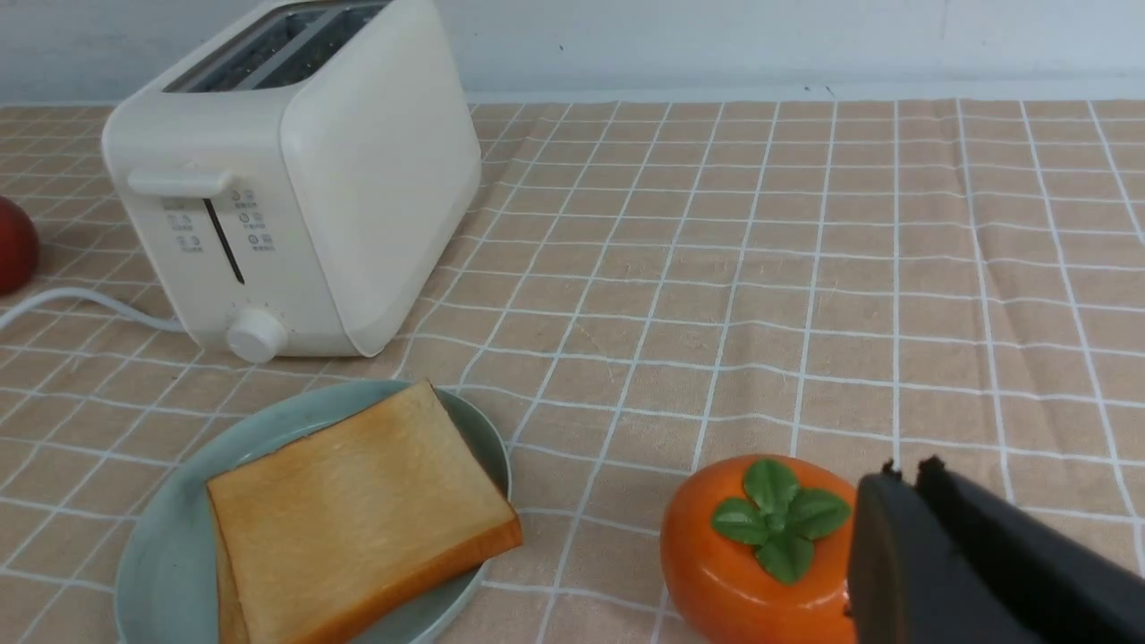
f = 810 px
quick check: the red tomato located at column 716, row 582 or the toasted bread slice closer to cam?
red tomato
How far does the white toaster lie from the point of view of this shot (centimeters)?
40
